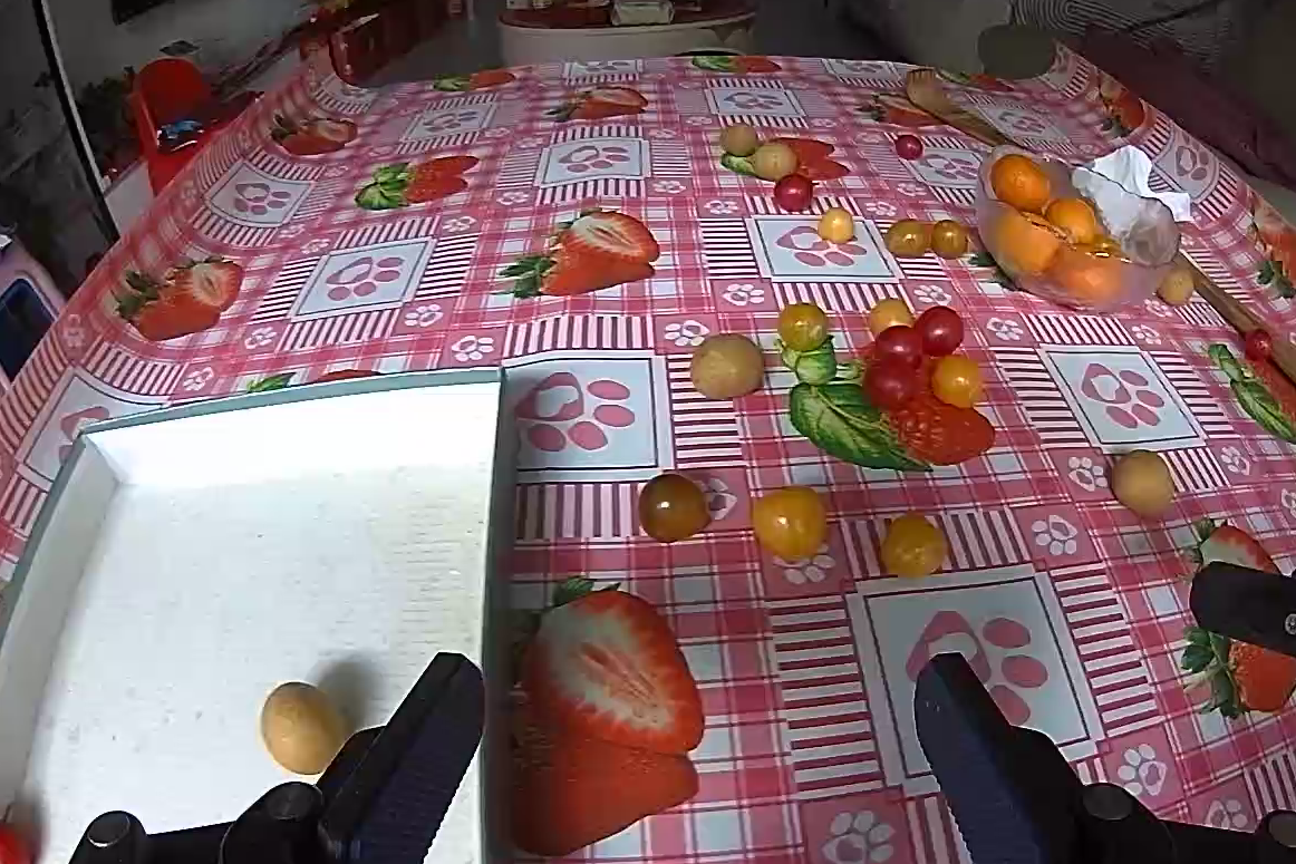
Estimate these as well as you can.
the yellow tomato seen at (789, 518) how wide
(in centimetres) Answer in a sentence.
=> The yellow tomato seen at (789, 518) is approximately 2.3 cm in width.
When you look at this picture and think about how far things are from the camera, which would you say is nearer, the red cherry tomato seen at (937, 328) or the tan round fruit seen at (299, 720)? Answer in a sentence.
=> Between the red cherry tomato seen at (937, 328) and the tan round fruit seen at (299, 720), the one closer to the camera is the tan round fruit.
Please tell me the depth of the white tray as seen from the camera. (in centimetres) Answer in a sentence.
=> Measured from the camera, the white tray is 21.2 cm away.
